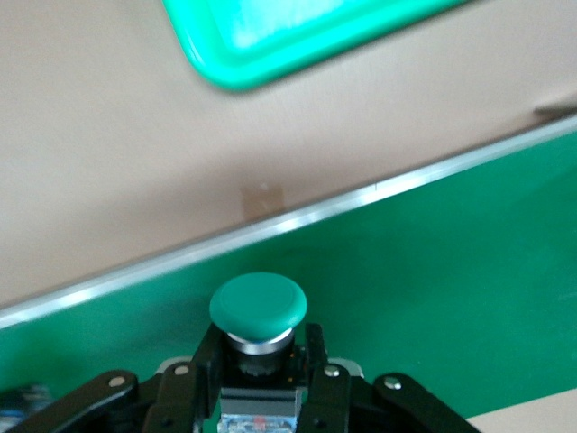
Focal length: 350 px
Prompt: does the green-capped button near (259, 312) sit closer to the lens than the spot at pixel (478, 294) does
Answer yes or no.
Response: Yes

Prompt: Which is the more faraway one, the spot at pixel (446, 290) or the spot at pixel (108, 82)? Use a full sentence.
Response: Between the spot at pixel (108, 82) and the spot at pixel (446, 290), the one that lies farther from the camera is the spot at pixel (108, 82).

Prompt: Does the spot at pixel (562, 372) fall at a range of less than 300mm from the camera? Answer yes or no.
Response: Yes

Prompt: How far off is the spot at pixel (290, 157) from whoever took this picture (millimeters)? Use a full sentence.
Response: The estimated depth of the spot at pixel (290, 157) from the camera is 232mm.

